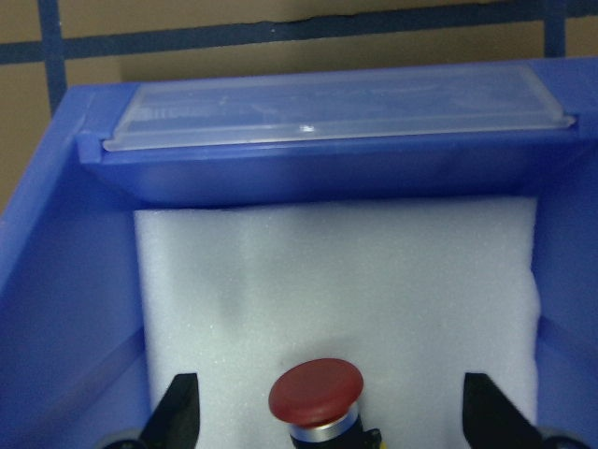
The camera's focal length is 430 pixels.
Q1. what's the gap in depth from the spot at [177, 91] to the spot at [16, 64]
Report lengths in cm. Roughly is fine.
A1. Approximately 5 centimeters.

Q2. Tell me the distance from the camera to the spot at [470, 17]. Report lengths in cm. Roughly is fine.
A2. It's roughly 20 centimeters from the lens.

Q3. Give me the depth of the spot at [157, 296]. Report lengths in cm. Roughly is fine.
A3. That's 19 centimeters.

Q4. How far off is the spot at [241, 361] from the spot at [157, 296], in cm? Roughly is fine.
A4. Just about 5 centimeters.

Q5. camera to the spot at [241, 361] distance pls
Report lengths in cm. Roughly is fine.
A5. Looks like 19 centimeters.

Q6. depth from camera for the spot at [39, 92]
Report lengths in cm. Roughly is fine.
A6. I'd estimate 21 centimeters.

